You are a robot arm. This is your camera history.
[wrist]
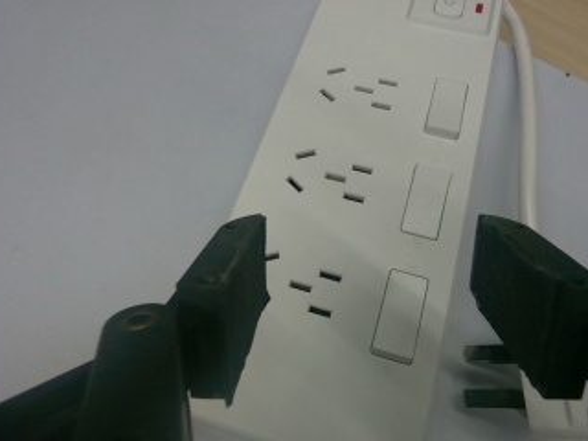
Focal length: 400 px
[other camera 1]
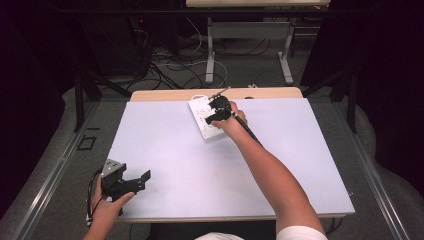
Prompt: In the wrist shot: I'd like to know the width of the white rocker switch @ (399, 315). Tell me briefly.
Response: The white rocker switch @ (399, 315) measures 0.013 m across.

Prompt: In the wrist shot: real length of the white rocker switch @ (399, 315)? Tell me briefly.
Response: Along its longest axis, the white rocker switch @ (399, 315) measures 0.028 m.

